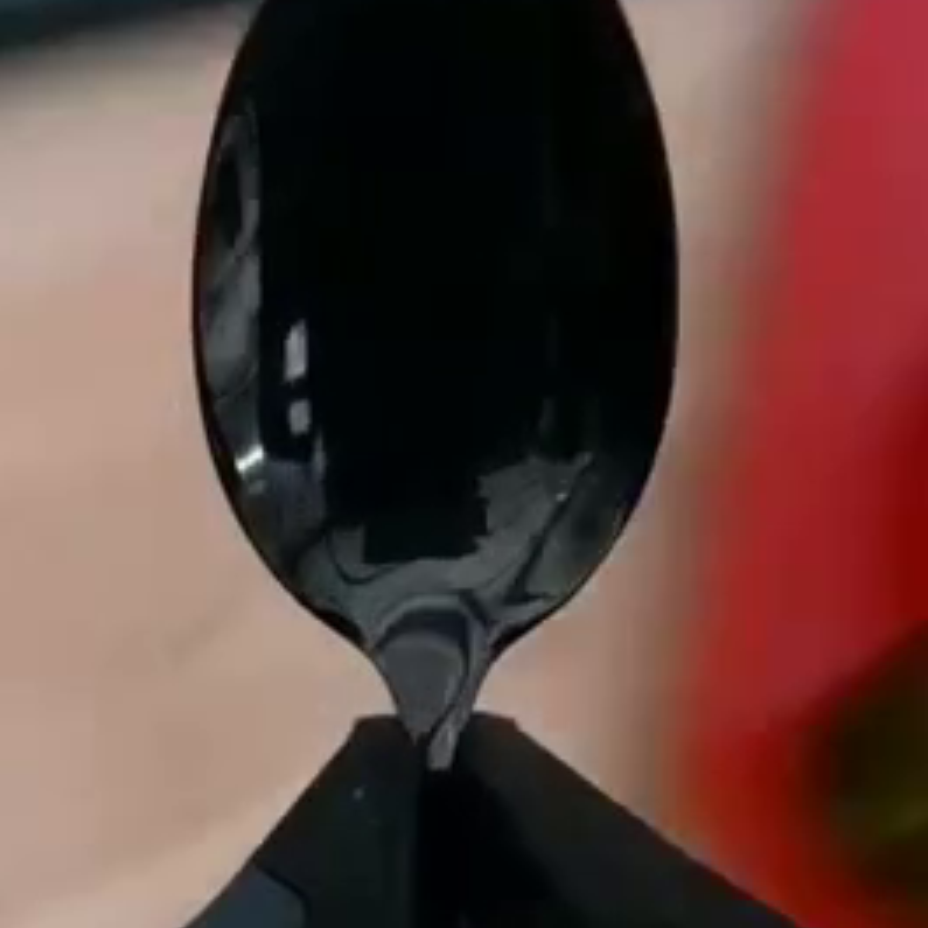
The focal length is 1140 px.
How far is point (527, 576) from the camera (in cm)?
10.0
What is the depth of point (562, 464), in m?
0.10
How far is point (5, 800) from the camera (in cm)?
22.1
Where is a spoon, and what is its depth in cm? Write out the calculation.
Pixel: (439, 222)
Endpoints: (197, 358), (670, 358)
Span in pixels = 670 - 197 = 473 px
Real span ~ 4.0 cm
Distance from the camera = focal length * real span / span in pixels = 1140 * 4.0 / 473 = 9.6 cm
